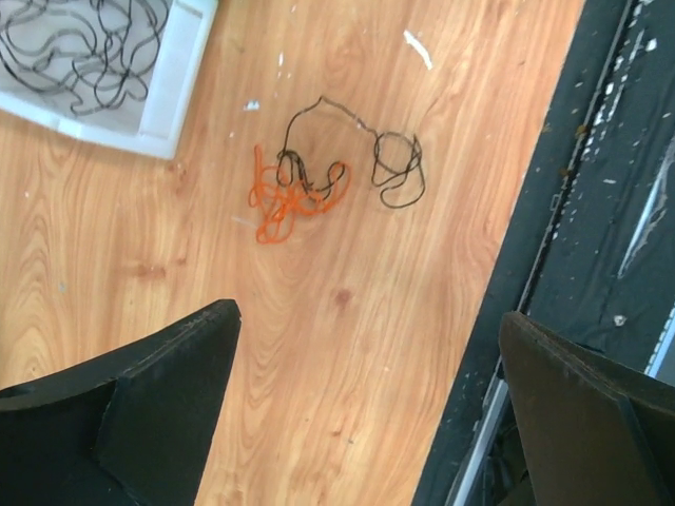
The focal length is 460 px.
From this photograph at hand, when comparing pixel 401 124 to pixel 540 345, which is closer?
pixel 540 345

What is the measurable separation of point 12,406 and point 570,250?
1.269 feet

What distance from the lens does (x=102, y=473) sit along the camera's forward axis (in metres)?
0.078

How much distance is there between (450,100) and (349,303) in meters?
0.185

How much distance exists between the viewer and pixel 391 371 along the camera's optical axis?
0.402 m

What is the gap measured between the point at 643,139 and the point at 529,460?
0.332 m

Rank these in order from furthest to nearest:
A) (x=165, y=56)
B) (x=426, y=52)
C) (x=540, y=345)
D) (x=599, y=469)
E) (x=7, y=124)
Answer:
(x=7, y=124) → (x=426, y=52) → (x=165, y=56) → (x=540, y=345) → (x=599, y=469)

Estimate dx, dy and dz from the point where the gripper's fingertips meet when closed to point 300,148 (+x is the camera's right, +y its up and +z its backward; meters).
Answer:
(-0.040, 0.104, -0.222)

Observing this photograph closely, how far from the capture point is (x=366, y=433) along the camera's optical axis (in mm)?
417

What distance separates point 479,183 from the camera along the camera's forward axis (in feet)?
1.190

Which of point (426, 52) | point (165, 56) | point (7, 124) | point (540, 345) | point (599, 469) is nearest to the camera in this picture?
point (599, 469)

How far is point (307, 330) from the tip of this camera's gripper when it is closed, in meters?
0.260

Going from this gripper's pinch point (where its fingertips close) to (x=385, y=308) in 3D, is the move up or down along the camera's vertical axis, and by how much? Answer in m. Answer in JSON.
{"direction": "down", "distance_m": 0.028}

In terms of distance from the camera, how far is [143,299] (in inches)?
16.12

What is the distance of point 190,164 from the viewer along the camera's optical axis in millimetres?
382

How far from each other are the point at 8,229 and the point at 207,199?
17.6cm

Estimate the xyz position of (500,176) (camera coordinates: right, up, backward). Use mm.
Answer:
(132, 62, -360)

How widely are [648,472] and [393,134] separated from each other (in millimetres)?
322

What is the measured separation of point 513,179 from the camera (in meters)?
0.359

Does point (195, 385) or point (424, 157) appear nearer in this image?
point (195, 385)

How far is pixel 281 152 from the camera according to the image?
37.2 cm

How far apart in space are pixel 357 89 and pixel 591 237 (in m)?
0.226

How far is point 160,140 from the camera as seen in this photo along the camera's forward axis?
1.123ft

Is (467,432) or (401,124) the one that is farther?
(467,432)

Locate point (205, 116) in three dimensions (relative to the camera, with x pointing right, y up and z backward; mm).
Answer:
(-105, 109, -373)

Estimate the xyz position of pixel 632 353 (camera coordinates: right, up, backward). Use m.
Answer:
(0.254, -0.087, -0.372)

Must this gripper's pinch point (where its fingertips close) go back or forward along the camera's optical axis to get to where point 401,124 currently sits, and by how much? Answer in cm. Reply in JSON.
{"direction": "forward", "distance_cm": 21.1}
